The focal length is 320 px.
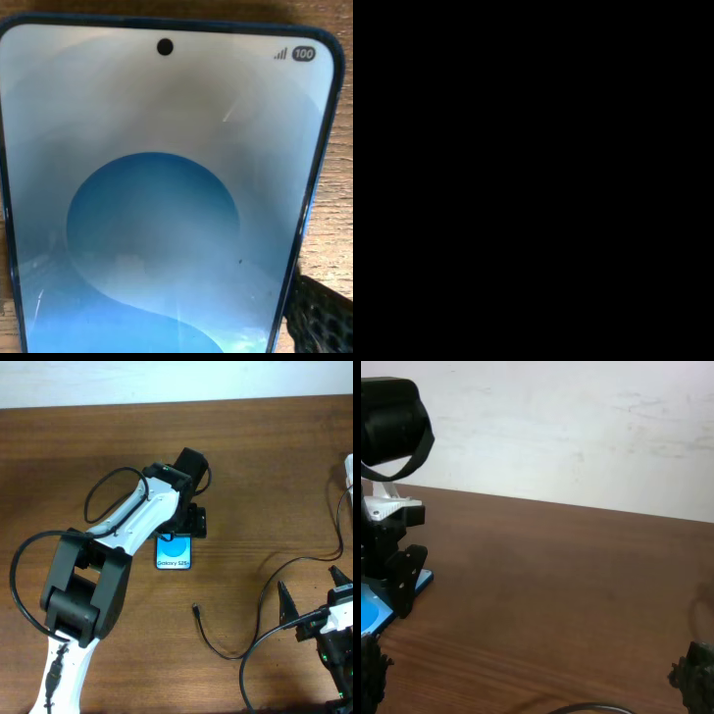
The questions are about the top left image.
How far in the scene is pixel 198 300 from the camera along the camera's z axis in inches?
3.53

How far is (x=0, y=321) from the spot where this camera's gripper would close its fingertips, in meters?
0.05

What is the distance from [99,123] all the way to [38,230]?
0.03 meters

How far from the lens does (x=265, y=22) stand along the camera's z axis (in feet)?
0.23

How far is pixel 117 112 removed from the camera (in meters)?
0.07

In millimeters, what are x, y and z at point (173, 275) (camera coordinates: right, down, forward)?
(-1, 27, 86)

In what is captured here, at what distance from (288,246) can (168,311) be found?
1.47 inches

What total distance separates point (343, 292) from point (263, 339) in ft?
0.10

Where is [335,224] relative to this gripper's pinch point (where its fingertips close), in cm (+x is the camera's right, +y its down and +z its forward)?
(5.5, -2.0, 0.0)

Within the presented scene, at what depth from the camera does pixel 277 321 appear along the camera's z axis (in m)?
0.10

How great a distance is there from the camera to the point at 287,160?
77mm

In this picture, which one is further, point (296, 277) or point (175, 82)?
point (296, 277)

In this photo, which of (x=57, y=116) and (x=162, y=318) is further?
(x=162, y=318)

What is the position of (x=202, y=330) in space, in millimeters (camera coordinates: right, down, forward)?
(7, 45, 93)

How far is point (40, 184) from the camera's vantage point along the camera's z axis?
0.245ft

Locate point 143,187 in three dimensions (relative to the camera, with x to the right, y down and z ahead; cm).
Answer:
(-0.8, 0.3, 7.7)

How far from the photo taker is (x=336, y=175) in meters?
0.09

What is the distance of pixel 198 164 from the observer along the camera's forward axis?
7.6cm

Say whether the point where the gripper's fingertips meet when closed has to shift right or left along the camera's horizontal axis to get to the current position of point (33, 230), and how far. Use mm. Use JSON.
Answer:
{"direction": "left", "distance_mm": 27}

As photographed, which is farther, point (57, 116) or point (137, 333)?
point (137, 333)

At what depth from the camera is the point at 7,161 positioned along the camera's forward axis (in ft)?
0.24

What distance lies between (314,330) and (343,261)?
0.02m

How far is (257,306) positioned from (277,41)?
6.9 cm
